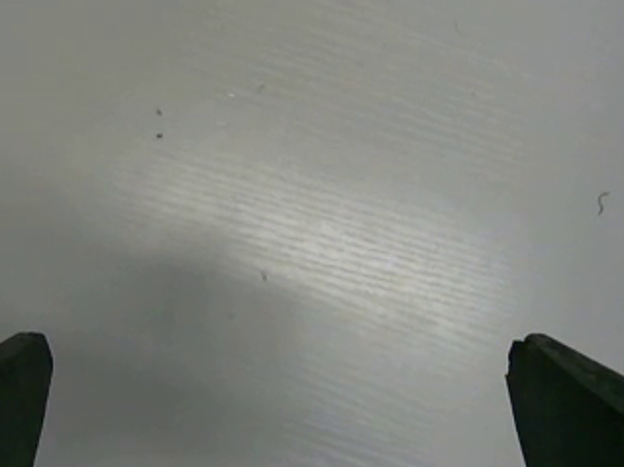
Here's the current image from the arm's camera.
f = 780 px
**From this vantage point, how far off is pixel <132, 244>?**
about 30.2 cm

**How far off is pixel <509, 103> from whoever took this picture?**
about 32.6 cm

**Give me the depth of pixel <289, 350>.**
about 31.0 cm

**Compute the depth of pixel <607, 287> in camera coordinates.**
about 33.0 cm

